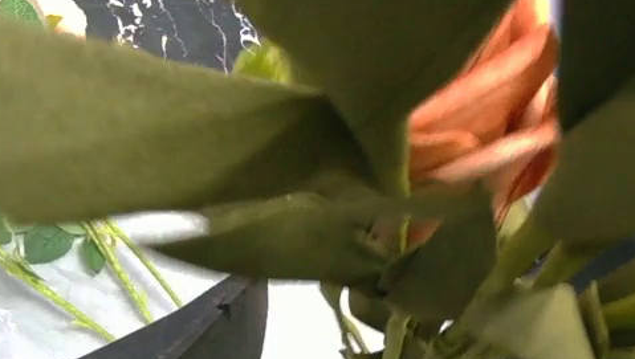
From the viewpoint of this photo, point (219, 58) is 64.0 centimeters away.
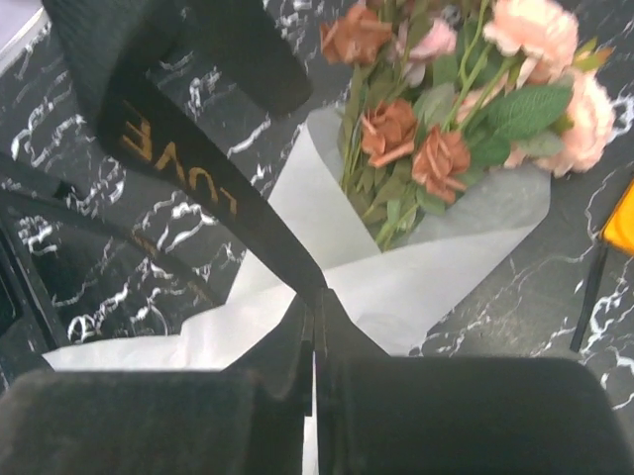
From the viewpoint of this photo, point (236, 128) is 44.2 centimeters away.
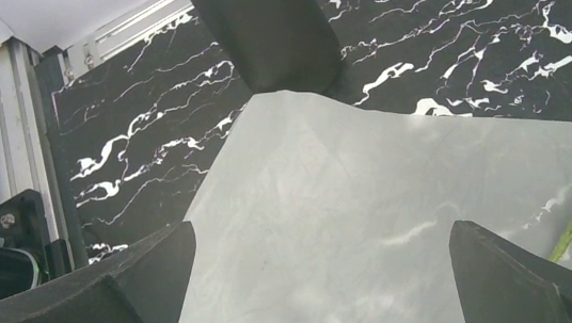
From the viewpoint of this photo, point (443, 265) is 35.6 centimeters away.
